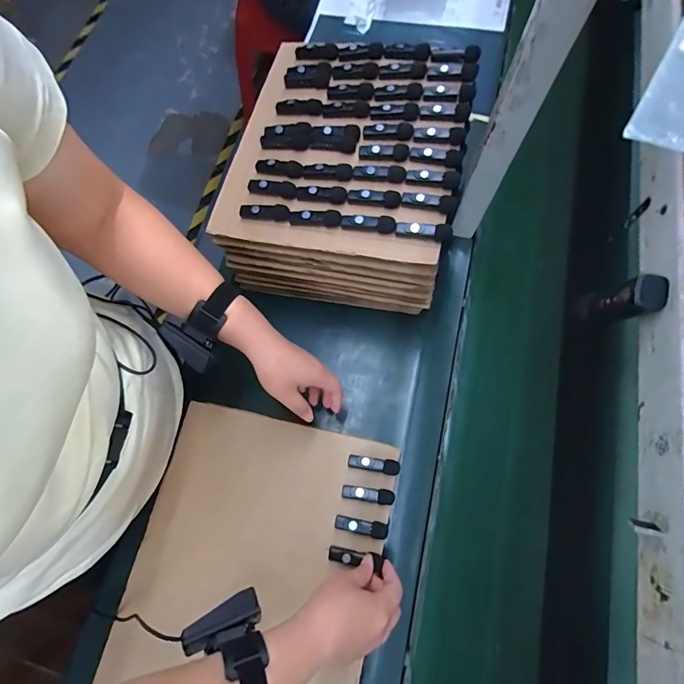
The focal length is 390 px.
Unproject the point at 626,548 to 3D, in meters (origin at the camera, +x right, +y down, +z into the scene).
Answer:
(0.360, 0.261, 0.498)

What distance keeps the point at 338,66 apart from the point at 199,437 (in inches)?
21.92

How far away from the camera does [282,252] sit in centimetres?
50.6

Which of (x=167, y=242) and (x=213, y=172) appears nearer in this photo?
(x=167, y=242)

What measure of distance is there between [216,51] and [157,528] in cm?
199.6

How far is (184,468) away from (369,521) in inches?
9.87

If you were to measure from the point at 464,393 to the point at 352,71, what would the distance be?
1.736 feet

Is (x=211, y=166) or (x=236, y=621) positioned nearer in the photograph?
(x=236, y=621)

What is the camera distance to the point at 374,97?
53.6cm

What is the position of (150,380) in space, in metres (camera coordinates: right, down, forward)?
(-0.223, 0.045, 0.458)

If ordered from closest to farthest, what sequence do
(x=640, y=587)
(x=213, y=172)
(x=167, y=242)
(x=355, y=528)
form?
(x=640, y=587), (x=167, y=242), (x=355, y=528), (x=213, y=172)

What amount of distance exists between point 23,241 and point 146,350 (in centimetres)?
25.2

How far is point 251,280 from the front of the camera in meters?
0.610

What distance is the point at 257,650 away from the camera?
12.83 inches

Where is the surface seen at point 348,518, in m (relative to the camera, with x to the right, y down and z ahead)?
(0.008, 0.216, 0.482)

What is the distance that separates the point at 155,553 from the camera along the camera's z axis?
481mm

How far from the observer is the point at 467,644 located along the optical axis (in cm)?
50.2

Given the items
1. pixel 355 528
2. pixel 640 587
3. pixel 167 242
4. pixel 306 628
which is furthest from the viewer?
pixel 355 528

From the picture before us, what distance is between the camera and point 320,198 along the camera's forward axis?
49.3 cm

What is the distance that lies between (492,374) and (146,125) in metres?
1.955

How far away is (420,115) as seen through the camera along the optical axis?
0.511 metres

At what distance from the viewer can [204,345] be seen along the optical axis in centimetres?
44.9

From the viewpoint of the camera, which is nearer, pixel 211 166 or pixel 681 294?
pixel 681 294
